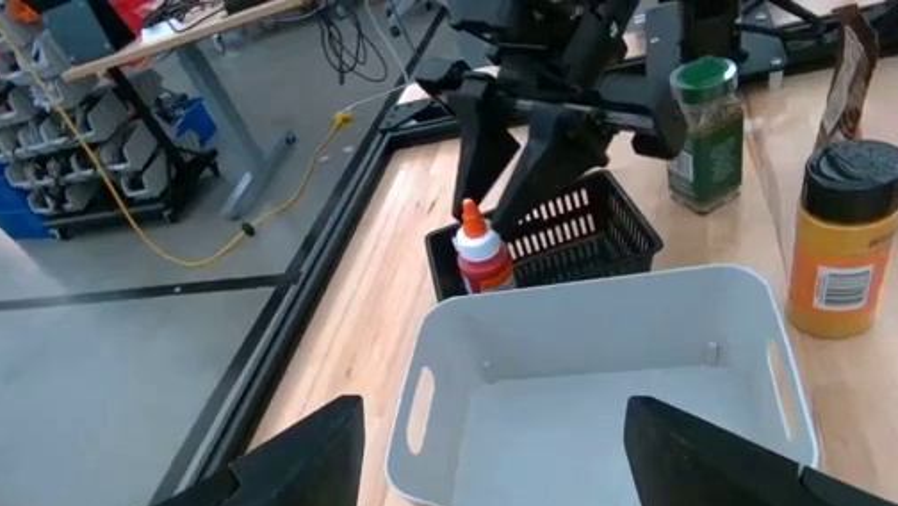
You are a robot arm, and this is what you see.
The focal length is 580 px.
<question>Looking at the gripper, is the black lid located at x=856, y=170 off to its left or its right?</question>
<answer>right</answer>
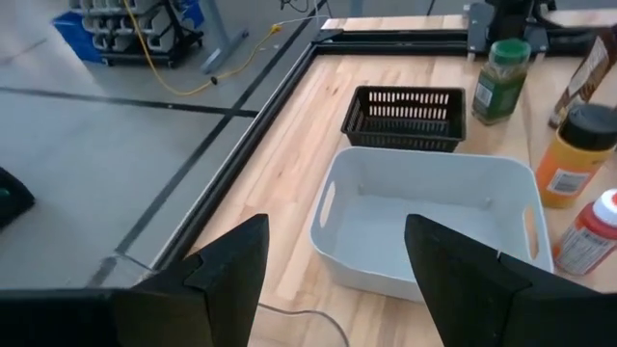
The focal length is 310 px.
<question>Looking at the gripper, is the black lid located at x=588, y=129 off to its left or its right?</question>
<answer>right</answer>
